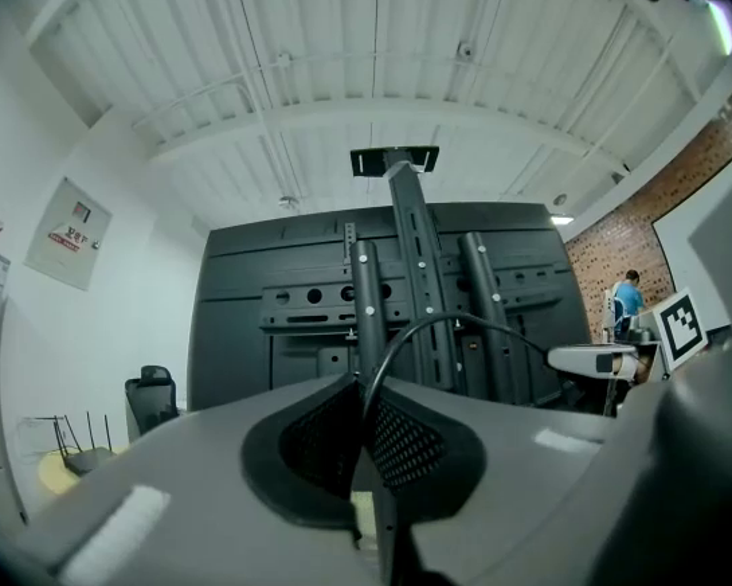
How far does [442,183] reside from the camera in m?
2.047

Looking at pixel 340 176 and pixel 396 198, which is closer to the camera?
pixel 396 198

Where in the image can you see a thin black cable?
(422, 321)

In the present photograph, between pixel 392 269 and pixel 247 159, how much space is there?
1938 millimetres

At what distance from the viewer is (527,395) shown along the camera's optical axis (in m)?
0.389

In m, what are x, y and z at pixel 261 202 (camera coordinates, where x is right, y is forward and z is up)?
(-1.214, 2.032, 1.046)

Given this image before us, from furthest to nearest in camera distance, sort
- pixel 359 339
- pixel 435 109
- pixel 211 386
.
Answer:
1. pixel 435 109
2. pixel 211 386
3. pixel 359 339

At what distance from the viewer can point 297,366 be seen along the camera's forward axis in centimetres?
43.0

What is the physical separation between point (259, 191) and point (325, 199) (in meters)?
0.750

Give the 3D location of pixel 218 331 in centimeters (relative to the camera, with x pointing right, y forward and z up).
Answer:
(-38.5, 45.5, -10.8)

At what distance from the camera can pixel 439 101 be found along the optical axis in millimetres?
1131

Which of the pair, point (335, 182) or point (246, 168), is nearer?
point (246, 168)

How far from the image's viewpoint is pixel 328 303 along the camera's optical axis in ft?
1.248

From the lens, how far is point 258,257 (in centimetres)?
51.0

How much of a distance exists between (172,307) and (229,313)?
189.6cm

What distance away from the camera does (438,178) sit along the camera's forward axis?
1.965 meters

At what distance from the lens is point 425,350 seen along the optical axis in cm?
34.6

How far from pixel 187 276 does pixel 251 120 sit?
181.7 cm
